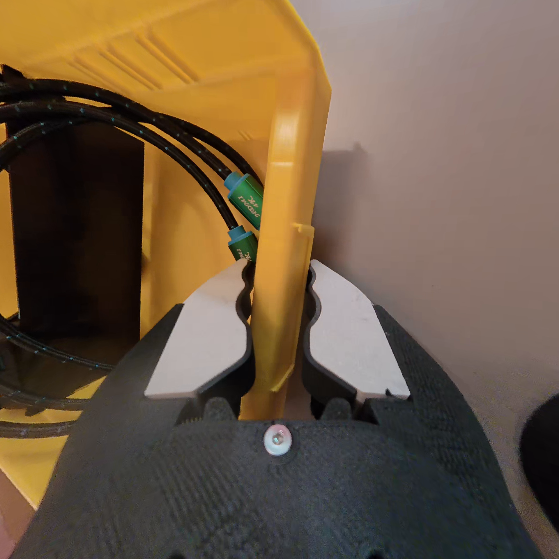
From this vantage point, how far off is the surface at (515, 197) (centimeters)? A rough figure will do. The camera is separated from the surface at (515, 197) by 10 cm.
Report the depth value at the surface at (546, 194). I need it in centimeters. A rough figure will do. The surface at (546, 194) has a depth from the camera of 10 cm.
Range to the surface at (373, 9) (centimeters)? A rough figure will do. The surface at (373, 9) appears at a camera distance of 12 cm.
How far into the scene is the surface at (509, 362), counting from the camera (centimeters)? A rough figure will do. The depth of the surface at (509, 362) is 11 cm.
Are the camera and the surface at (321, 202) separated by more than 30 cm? no
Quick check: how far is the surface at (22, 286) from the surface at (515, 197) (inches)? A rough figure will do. The real-world distance between the surface at (22, 286) and the surface at (515, 197) is approximately 10 in.
